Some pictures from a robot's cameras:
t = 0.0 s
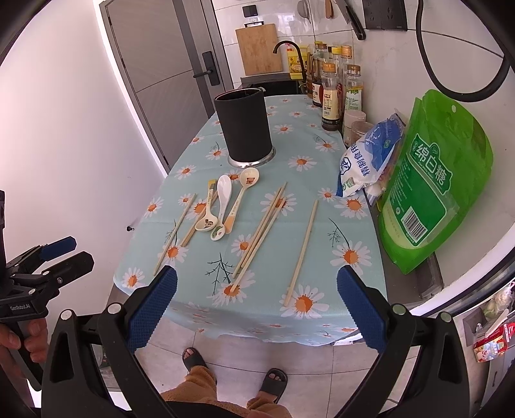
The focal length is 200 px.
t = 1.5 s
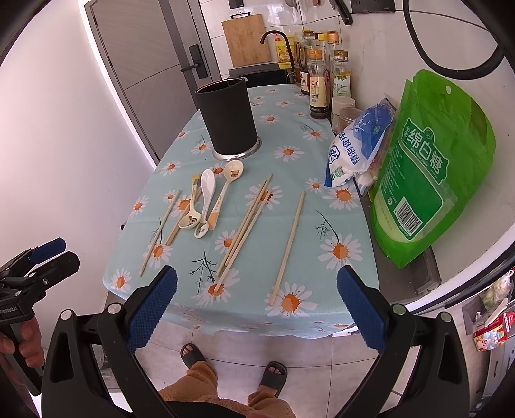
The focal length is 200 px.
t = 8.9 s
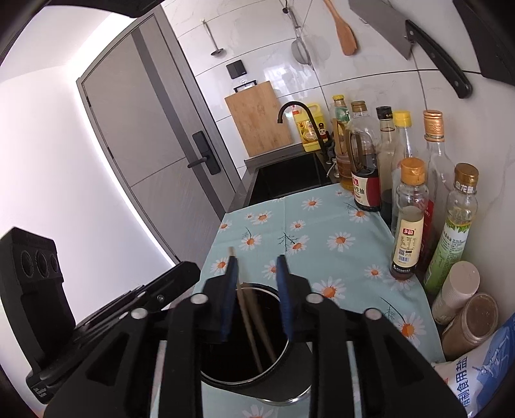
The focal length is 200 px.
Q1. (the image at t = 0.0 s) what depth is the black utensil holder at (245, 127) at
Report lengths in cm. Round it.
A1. 38 centimeters or so.

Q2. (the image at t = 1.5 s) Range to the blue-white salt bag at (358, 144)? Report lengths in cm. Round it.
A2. Roughly 29 centimeters from the viewpoint.

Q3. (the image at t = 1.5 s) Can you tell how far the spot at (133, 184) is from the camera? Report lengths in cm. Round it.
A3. The depth is 159 centimeters.

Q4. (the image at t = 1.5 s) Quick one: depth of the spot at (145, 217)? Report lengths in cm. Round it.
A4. Maybe 37 centimeters.

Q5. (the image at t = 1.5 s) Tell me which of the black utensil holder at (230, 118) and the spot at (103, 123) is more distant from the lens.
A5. Probably the spot at (103, 123).

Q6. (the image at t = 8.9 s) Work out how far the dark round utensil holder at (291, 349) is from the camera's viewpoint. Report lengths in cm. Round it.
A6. Roughly 12 centimeters from the viewpoint.

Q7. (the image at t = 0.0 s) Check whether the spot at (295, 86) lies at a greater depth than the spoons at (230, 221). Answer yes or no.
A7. Yes

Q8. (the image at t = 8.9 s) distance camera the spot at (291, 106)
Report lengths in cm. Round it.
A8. 88 centimeters or so.

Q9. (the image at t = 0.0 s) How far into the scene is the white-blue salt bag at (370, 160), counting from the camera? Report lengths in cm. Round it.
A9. Somewhere near 30 centimeters.

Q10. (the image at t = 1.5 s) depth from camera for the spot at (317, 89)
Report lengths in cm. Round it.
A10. It's roughly 42 centimeters from the lens.

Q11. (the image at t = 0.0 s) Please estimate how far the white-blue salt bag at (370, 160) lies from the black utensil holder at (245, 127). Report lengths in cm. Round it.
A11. approx 25 centimeters

